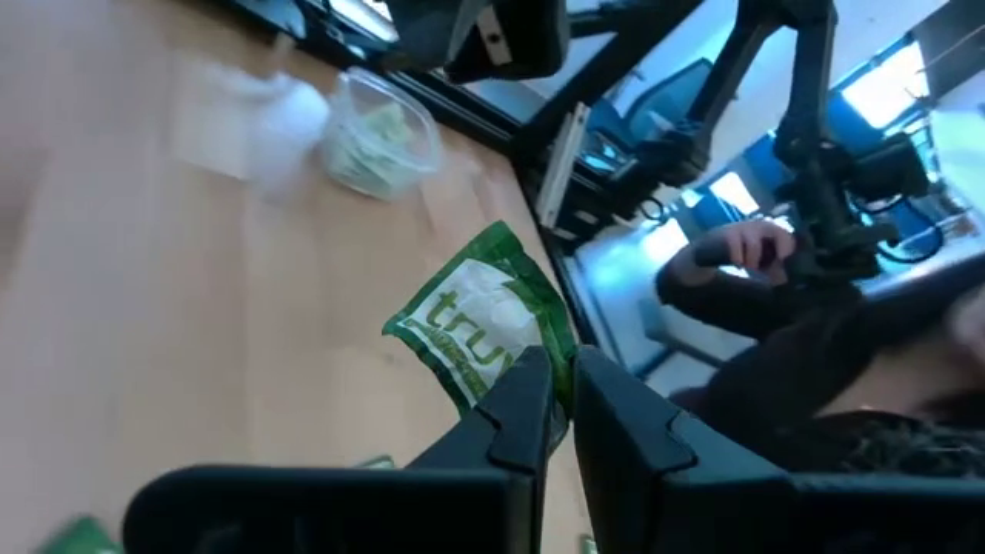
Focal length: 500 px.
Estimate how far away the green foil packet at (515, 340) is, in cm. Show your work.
True size: about 3.3 cm
Opposite edges: (452, 401), (561, 298)
Apparent size = sqrt((561 - 452)^2 + (401 - 298)^2) = 150 px
Depth = focal length * true size / apparent size = 500 * 3.3 / 150 = 11.0 cm
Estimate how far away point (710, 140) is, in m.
0.74
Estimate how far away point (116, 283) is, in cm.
23.2
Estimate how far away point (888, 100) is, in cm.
351.1
